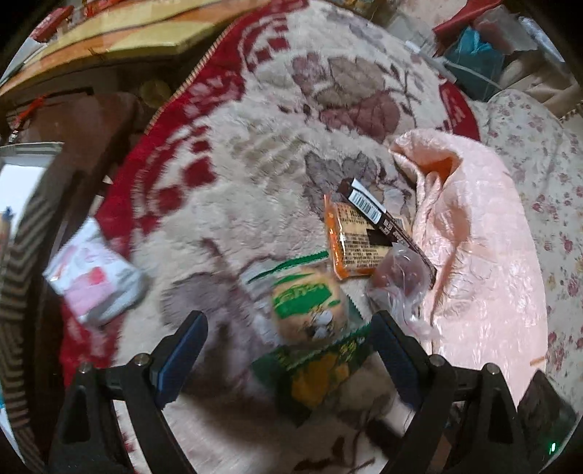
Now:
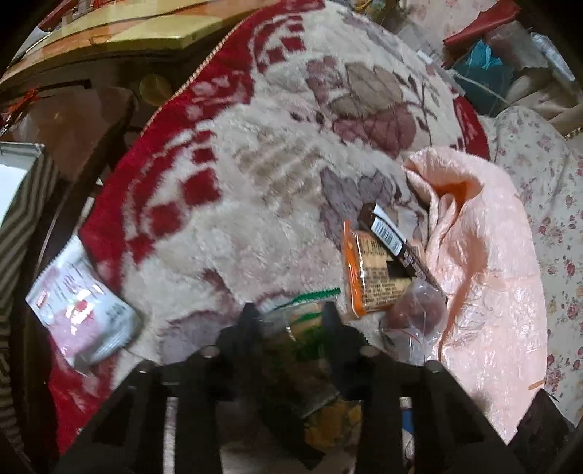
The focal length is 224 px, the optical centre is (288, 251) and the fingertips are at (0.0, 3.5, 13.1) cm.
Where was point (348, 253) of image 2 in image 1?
[329, 222]
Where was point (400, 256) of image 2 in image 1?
[380, 225]
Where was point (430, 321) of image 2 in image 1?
[409, 280]
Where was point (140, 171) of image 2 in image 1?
[146, 162]
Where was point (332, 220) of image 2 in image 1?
[316, 195]
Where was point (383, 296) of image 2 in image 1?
[364, 260]
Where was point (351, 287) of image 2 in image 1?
[333, 252]
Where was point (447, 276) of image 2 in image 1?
[434, 248]
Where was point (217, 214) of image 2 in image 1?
[213, 193]
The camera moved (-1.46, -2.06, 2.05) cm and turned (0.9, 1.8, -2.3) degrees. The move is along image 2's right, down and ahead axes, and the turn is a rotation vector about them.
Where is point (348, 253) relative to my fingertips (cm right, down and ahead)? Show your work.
In image 1: (329, 222)
Lens distortion: small
Without the rotation = (329, 222) rotated by (-0.9, -1.8, 2.3) degrees = (323, 227)
Disparity in y = 227 − 253 = -26 px
Pixels from centre = 227 − 251 = -24 px
Depth = (focal length × move down − pixels from centre × move ahead) ÷ disparity = (224 × (-2.06) − (-24) × 2.05) ÷ (-26) = (-461.44 − (-49.2)) ÷ (-26) = -412.24 ÷ (-26) = 15.9 cm
Right of the camera ≈ 4.4 cm
Down from the camera ≈ 0.2 cm
Offset = (right, down, depth) − fingertips = (4.4, 0.2, 15.9) − (0.0, 3.5, 13.1) = (4.4, -3.3, 2.8) cm
Would the fingertips close on that exact spot? no
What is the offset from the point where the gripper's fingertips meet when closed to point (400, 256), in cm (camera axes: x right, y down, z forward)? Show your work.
In image 1: (380, 225)
Lens distortion: too large to triangulate
Depth by eye ≈ 16.0 cm
Right of the camera ≈ 8.8 cm
Down from the camera ≈ 0.4 cm
Offset = (right, down, depth) − fingertips = (8.8, 0.4, 16.0) − (0.0, 3.5, 13.1) = (8.8, -3.1, 2.9) cm
Would the fingertips close on that exact spot? no
